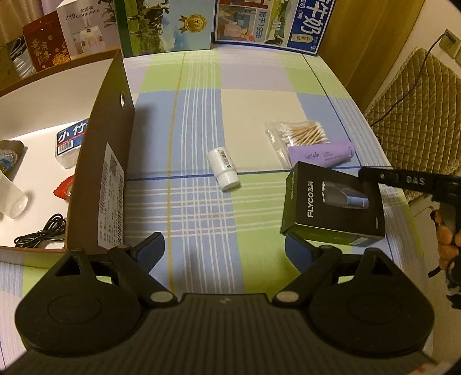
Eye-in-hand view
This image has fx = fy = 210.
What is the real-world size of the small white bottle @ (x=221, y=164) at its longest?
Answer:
5.1cm.
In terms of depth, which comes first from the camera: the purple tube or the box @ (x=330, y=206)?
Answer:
The box.
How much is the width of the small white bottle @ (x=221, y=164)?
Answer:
2.6cm.
